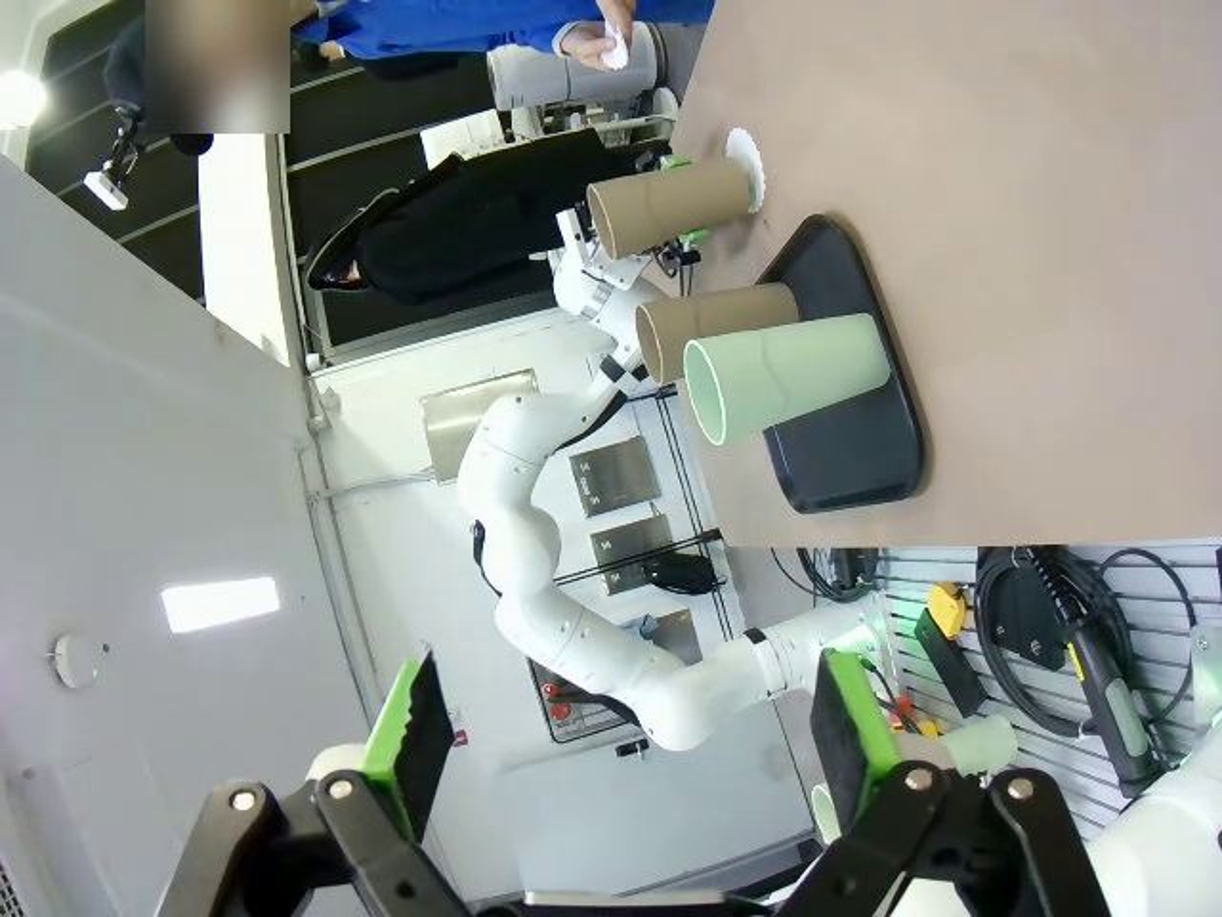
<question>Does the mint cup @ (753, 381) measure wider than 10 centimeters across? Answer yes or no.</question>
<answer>no</answer>
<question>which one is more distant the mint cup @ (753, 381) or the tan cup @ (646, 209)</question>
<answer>tan cup</answer>
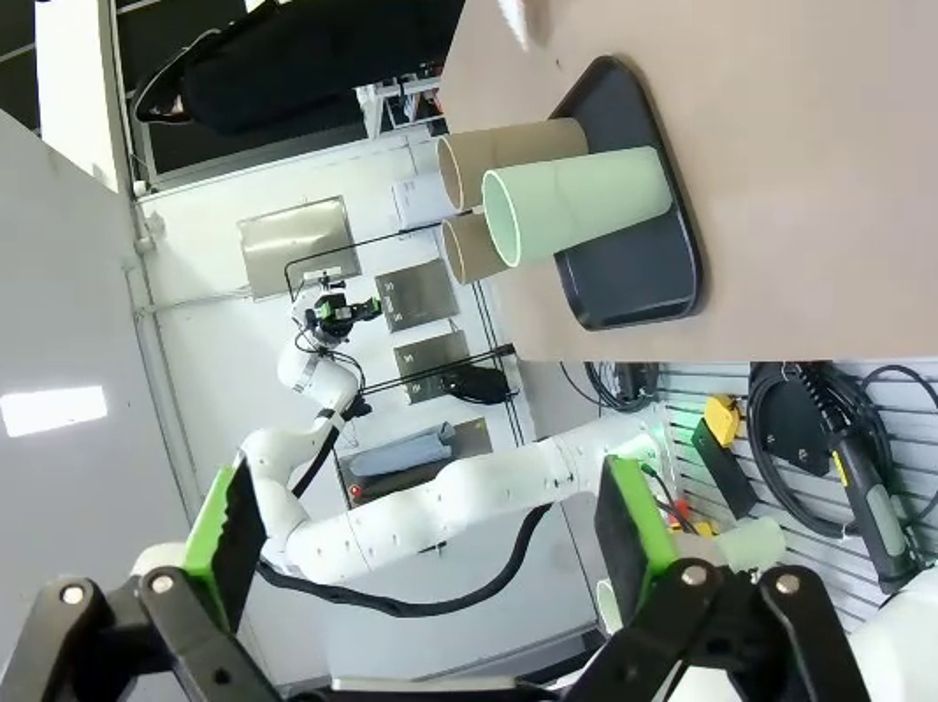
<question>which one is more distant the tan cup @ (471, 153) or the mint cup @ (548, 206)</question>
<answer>tan cup</answer>
